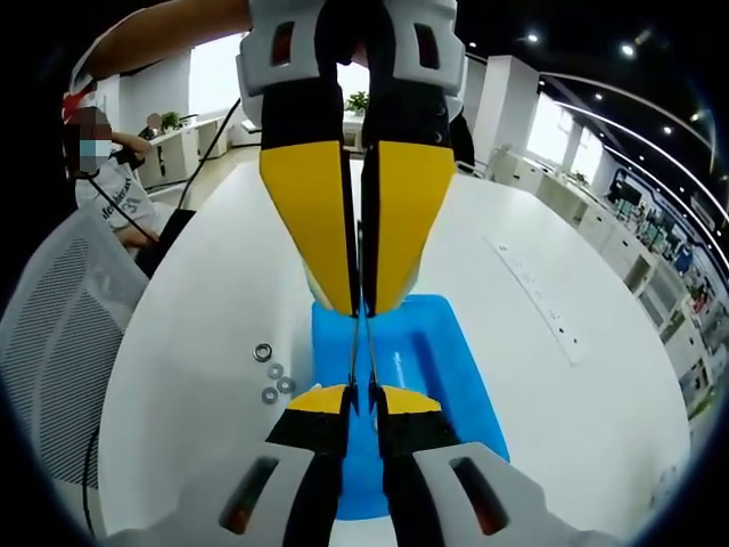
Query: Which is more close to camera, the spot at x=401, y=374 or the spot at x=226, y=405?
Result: spot at x=226, y=405
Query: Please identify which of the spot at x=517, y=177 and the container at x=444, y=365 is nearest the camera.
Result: container at x=444, y=365
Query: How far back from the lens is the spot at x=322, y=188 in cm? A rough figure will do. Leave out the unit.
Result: 6
